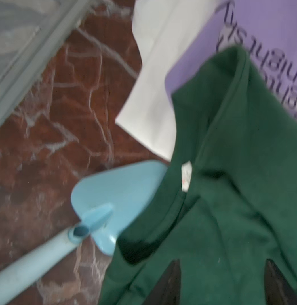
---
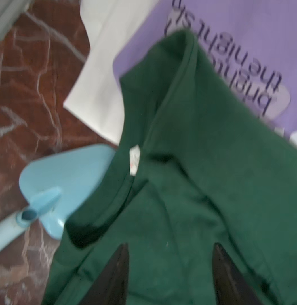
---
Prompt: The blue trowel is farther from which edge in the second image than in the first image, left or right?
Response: Right

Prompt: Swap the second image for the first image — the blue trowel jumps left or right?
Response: Right

